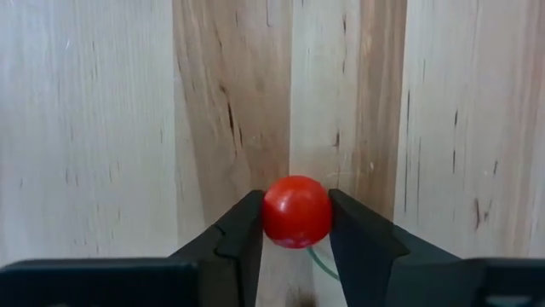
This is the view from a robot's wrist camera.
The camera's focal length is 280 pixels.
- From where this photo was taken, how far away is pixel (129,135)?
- Approximately 10.3 centimeters.
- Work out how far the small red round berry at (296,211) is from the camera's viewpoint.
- Maybe 9.1 centimeters.
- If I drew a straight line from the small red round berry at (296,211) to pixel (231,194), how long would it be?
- They're about 3.0 centimeters apart.
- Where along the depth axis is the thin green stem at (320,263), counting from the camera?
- Estimated at 11.4 centimeters.
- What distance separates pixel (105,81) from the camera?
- Estimated at 10.1 centimeters.
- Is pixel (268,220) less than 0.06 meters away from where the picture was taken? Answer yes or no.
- no
